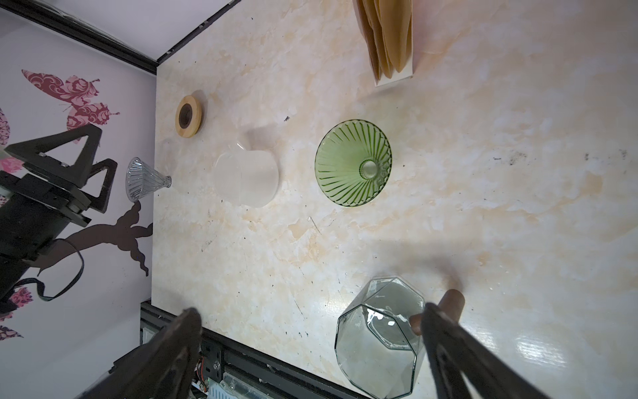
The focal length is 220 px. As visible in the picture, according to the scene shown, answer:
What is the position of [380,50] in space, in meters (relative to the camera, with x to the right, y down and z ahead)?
(0.091, -0.166, 0.285)

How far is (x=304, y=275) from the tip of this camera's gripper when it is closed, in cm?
30.1

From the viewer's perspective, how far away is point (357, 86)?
1.141 ft

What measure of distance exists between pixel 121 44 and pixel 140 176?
432 mm

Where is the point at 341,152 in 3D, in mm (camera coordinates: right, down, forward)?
(43, -47, 302)

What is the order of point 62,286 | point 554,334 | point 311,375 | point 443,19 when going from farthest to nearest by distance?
point 62,286
point 311,375
point 443,19
point 554,334

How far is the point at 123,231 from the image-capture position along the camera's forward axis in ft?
2.248

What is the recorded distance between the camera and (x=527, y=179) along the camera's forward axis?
0.237m

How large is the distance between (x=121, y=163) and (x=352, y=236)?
0.749 m

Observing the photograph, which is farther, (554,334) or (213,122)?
(213,122)

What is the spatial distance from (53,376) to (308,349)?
0.680 meters

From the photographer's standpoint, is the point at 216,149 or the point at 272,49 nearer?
the point at 272,49

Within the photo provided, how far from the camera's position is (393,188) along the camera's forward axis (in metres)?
0.312

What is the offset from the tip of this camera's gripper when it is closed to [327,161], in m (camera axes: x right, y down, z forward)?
(0.024, -0.085, 0.202)

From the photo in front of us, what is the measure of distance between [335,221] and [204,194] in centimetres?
36.0

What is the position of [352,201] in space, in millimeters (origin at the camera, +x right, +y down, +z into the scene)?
(50, 14, 265)

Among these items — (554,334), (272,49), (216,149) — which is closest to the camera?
(554,334)

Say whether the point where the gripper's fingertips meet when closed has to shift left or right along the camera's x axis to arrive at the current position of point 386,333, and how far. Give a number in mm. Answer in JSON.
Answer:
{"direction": "right", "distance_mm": 76}

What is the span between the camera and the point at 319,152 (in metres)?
0.288

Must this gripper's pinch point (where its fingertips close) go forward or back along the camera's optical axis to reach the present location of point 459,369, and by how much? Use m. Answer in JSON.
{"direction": "back", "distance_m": 0.021}

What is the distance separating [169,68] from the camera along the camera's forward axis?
685mm

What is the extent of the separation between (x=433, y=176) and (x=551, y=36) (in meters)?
0.172

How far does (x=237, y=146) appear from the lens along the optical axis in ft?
1.619

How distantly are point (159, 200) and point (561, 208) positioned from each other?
32.88 inches

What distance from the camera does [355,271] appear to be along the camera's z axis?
1.096ft

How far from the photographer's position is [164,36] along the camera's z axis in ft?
2.191

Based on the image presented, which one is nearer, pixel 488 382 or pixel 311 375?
pixel 488 382
